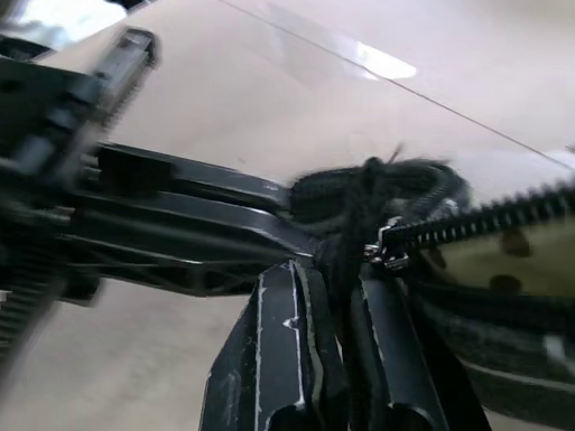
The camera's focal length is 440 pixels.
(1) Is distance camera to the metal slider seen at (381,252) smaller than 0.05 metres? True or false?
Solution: False
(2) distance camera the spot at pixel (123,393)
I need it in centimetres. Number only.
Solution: 17.9
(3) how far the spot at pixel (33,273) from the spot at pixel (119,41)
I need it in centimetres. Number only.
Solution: 6.9
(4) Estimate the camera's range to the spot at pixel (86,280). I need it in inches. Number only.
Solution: 4.5
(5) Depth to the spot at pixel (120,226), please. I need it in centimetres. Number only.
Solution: 10.3
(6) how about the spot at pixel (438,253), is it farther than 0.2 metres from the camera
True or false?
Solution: False
